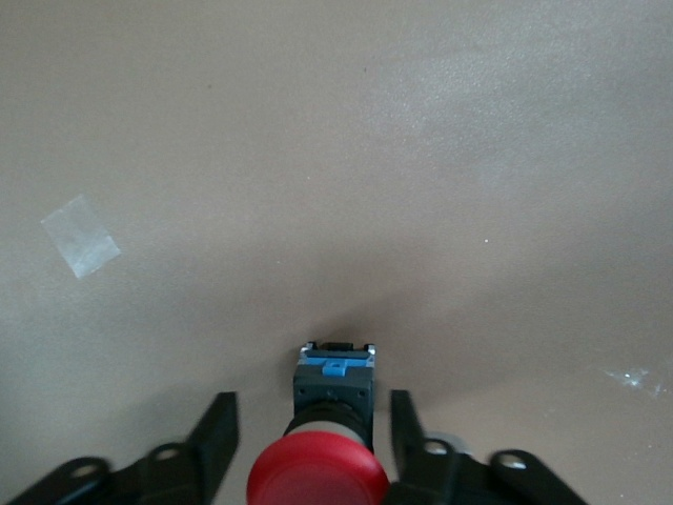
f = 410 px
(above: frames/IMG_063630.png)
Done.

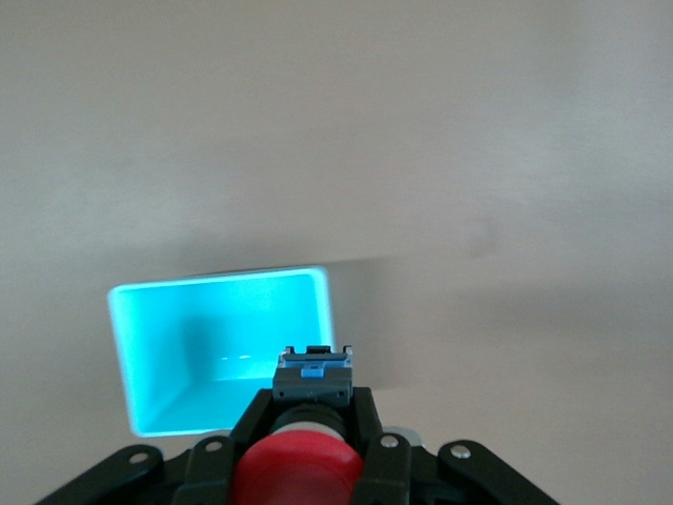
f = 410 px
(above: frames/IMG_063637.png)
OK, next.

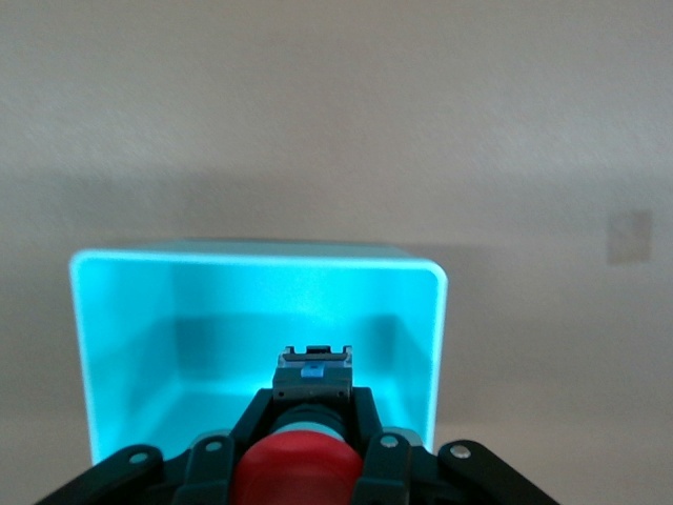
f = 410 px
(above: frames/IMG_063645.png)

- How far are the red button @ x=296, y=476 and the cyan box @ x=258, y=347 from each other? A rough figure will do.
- 14 centimetres.
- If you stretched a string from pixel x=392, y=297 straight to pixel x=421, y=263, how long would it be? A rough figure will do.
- 7 centimetres.
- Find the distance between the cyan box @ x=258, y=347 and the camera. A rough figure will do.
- 24 centimetres.
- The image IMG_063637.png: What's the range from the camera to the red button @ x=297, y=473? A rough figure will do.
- 11 centimetres.
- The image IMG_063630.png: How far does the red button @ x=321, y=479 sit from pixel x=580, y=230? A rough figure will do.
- 14 centimetres.
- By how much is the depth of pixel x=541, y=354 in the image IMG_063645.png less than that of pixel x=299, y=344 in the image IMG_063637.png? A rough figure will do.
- 10 centimetres.
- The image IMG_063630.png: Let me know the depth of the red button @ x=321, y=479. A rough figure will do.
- 10 centimetres.
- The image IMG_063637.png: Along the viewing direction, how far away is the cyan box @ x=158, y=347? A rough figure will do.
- 32 centimetres.
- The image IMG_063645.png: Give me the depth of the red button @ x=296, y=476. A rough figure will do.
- 11 centimetres.
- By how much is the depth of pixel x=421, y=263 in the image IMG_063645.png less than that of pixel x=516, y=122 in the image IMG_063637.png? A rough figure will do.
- 15 centimetres.
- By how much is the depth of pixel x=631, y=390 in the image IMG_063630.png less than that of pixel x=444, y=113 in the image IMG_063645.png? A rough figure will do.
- 4 centimetres.
